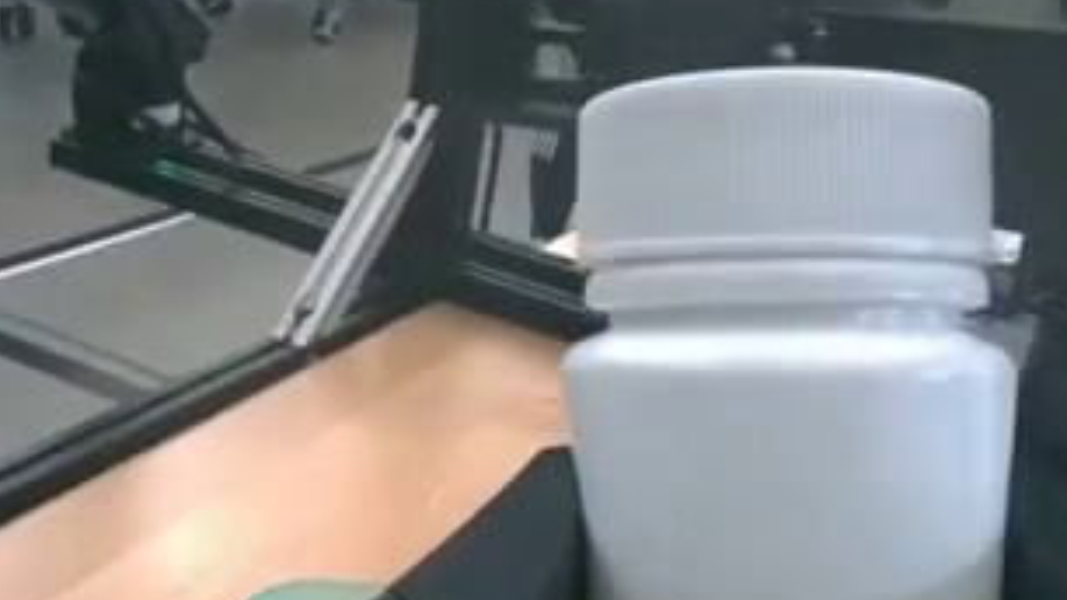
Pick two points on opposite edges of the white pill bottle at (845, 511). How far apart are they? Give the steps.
Physical size ≈ 3.3 cm
Edges: (584, 511), (1005, 511)
Apparent size = 1005 − 584 = 421 px
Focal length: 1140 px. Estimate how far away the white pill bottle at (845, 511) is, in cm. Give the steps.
Depth = focal length × physical size / apparent size = 1140 × 3.3 / 421 = 8.9 cm
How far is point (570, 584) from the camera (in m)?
0.084
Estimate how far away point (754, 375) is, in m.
0.084
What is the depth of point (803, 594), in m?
0.083
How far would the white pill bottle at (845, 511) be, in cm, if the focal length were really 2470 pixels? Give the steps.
Depth = focal length × physical size / apparent size = 2470 × 3.3 / 421 = 19.4 cm
